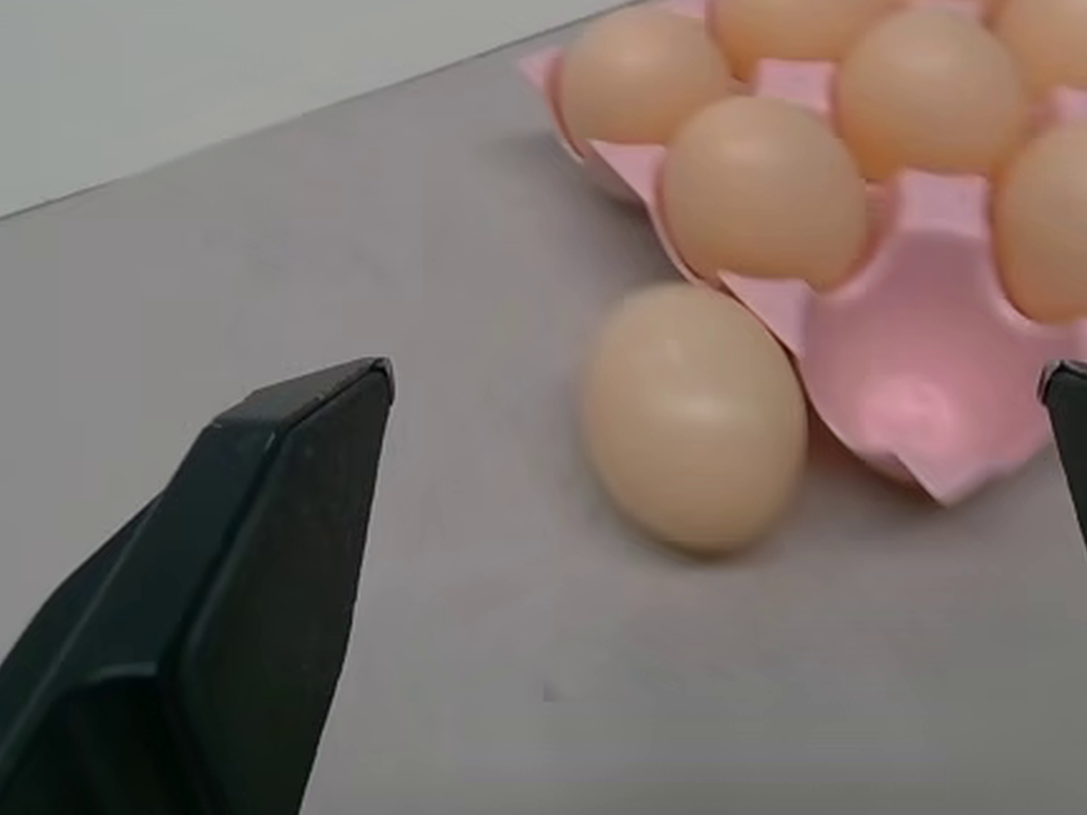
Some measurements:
A point further along the ray from the corner cup past the single loose egg near (693, 416) lies on which side of the single loose egg near (693, 416), right or left?
left
Putting the corner cup into the spot the single loose egg near (693, 416) currently occupies means moving it which way in the image, right or left?
left
